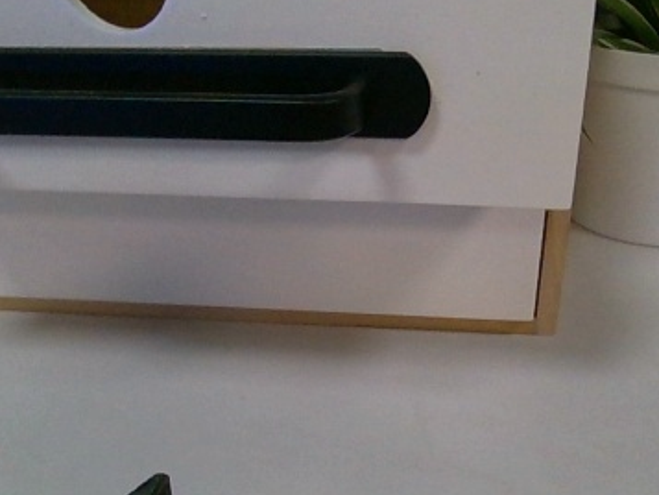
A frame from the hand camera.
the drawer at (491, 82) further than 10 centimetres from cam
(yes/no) Yes.
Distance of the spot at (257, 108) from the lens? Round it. 25 centimetres.
